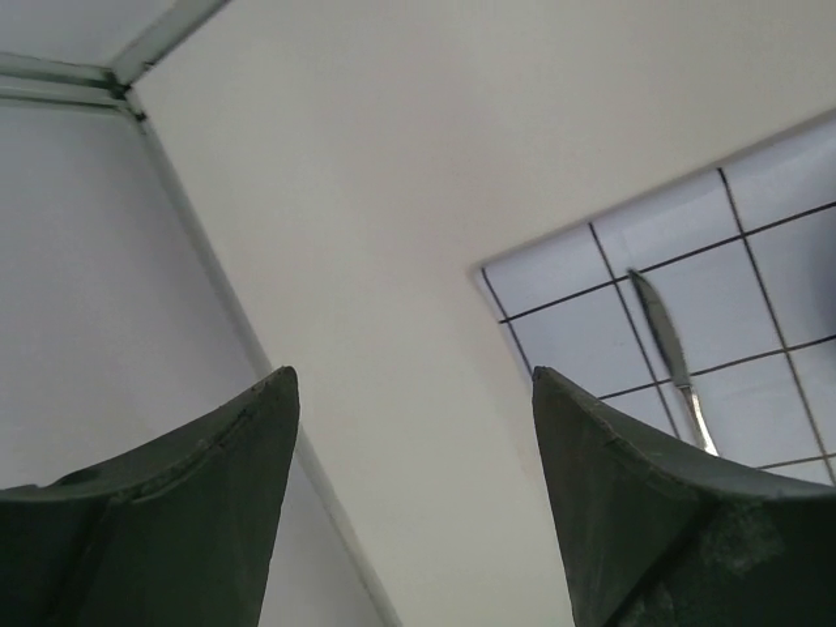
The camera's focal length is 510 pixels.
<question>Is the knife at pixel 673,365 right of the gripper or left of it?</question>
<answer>right</answer>
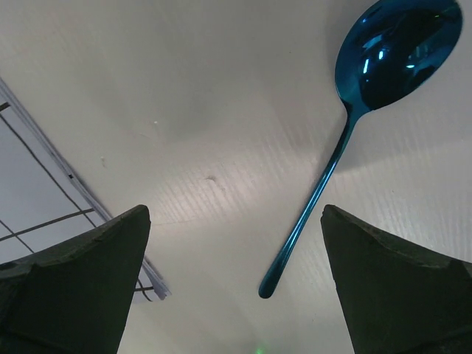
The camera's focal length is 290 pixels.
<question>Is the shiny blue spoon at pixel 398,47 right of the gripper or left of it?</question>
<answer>right</answer>
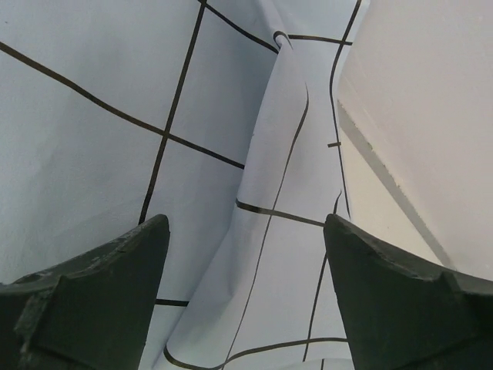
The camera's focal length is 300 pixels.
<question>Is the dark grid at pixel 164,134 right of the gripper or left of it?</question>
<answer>left</answer>
